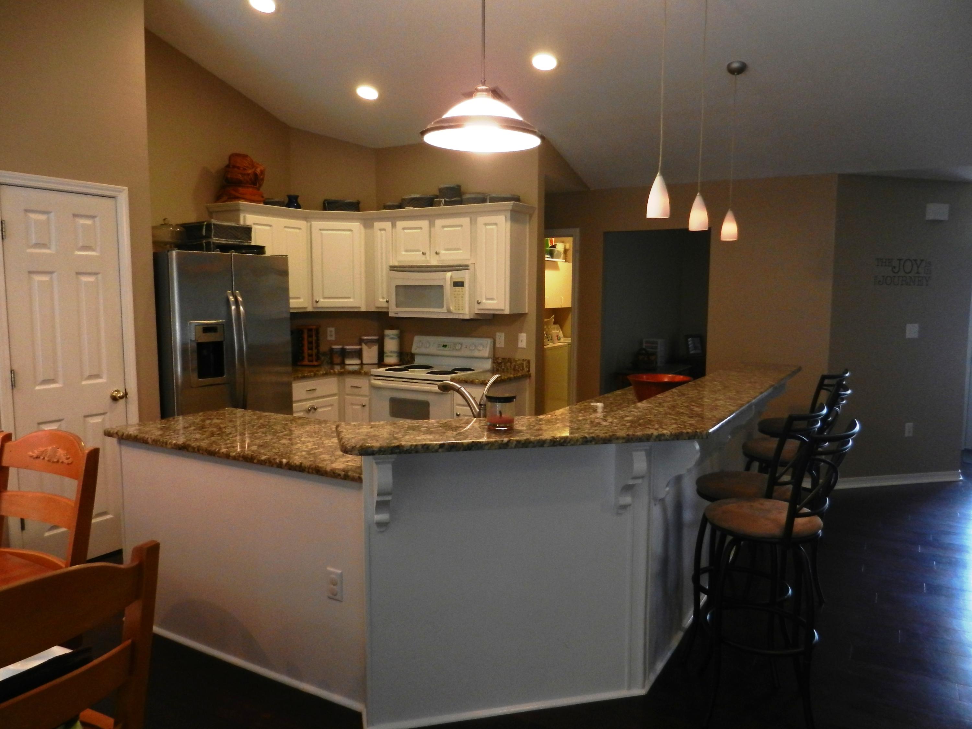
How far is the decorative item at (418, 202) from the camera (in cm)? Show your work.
Opposite edges: (400, 202), (433, 200)
Real size ≈ 26.8 cm
Apparent size = √((433 - 400)² + (202 - 200)²) = 33 px
Focal length ≈ 700 px
Distance from the camera = focal length × real size / apparent size = 700 × 26.8 / 33 = 568.5 cm
